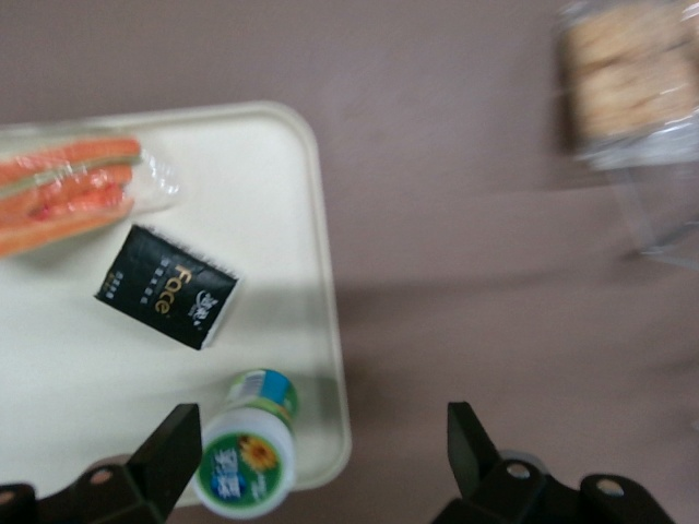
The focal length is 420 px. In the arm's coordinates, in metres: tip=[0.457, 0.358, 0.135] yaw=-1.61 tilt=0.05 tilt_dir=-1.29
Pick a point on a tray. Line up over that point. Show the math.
Tray: at (91, 379)
Going straight down, the gripper lands at: (332, 315)
Gap right in the picture ~ -0.173 m
Gap up in the picture ~ -0.041 m
Picture right, in the arm's axes = (cos(yaw), sin(yaw)) = (cos(-1.61), sin(-1.61)) = (-0.039, -0.999)
Picture up, in the arm's axes = (-sin(yaw), cos(yaw)) = (0.999, -0.039)
Move = gap right * picture right + gap up * picture up = -0.173 * (-0.039, -0.999) + (-0.041) * (0.999, -0.039) = (-0.034, 0.174) m
Goal = tip + move = (0.457, 0.358) + (-0.034, 0.174) = (0.423, 0.532) m
Length of the move = sqrt((-0.034)**2 + 0.174**2) = 0.177 m
Lined up before moving (within 0.02 m)? 0.177 >= 0.02, so no
